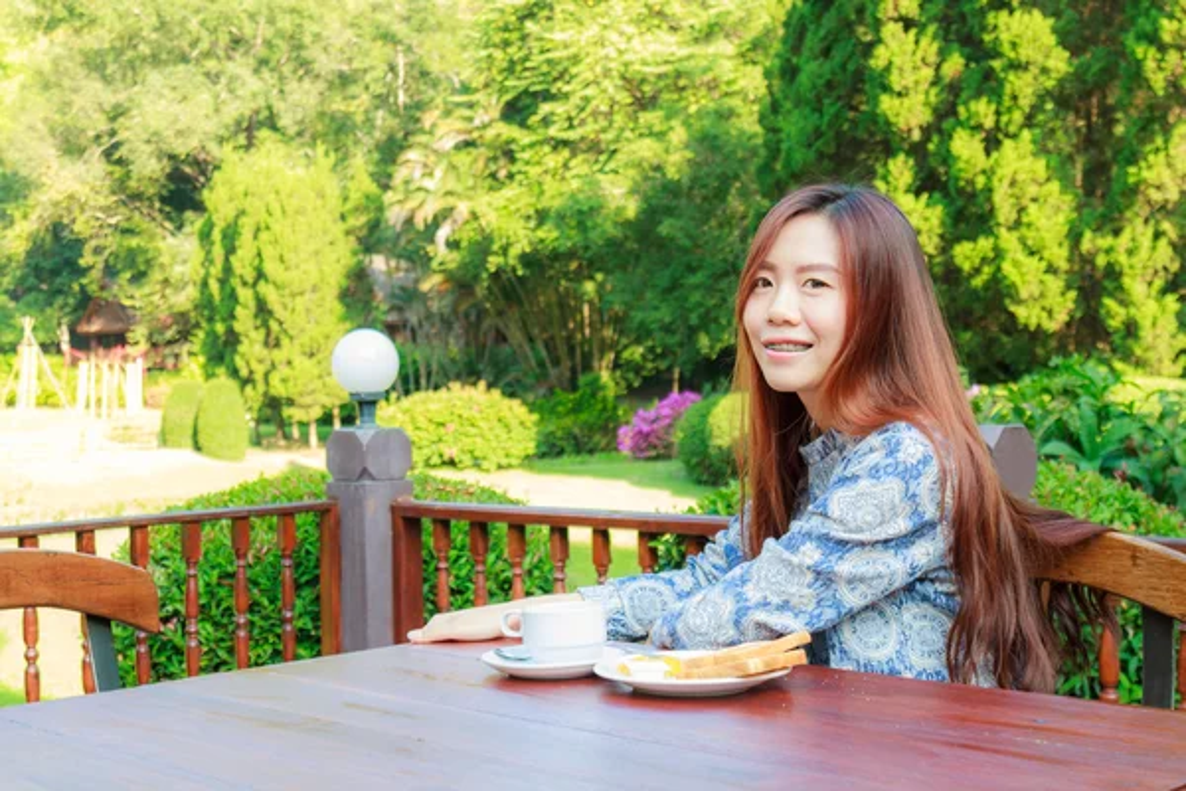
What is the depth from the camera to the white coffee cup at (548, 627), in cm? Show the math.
Edge pixels: (502, 629), (606, 627)
Actual span across the line of sight ≈ 12.4 cm
Span in pixels = √((606 - 502)² + (629 - 627)²) = 104 px
Focal length ≈ 1360 px
Distance from the camera = focal length · actual span / span in pixels = 1360 · 12.4 / 104 = 162.2 cm
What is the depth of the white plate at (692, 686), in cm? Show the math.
Edge pixels: (597, 662), (782, 678)
Actual span across the line of sight ≈ 20.6 cm
Span in pixels = √((782 - 597)² + (678 - 662)²) = 186 px
Distance from the camera = focal length · actual span / span in pixels = 1360 · 20.6 / 186 = 150.6 cm
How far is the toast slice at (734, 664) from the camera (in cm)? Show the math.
Edge pixels: (677, 677), (806, 658)
Actual span across the line of sight ≈ 14.4 cm
Span in pixels = √((806 - 677)² + (677 - 658)²) = 130 px
Distance from the camera = focal length · actual span / span in pixels = 1360 · 14.4 / 130 = 150.6 cm
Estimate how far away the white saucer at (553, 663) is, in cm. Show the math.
Edge pixels: (484, 653), (622, 654)
Actual span across the line of sight ≈ 16.6 cm
Span in pixels = √((622 - 484)² + (654 - 653)²) = 138 px
Distance from the camera = focal length · actual span / span in pixels = 1360 · 16.6 / 138 = 163.6 cm
